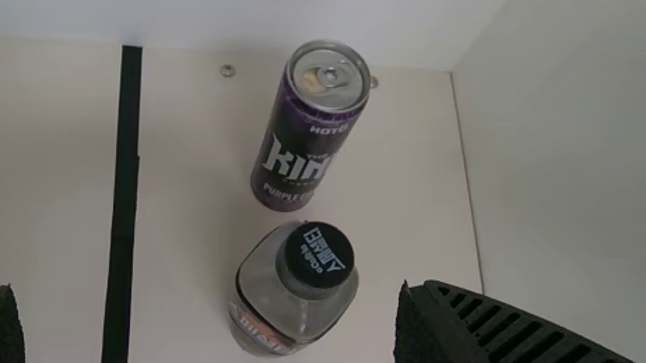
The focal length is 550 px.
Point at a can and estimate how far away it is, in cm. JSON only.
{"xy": [326, 80], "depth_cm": 34.2}
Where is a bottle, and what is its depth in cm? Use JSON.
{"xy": [298, 279], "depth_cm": 28.4}
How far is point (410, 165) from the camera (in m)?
0.508
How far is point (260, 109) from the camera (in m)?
0.504
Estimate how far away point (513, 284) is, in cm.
44.6
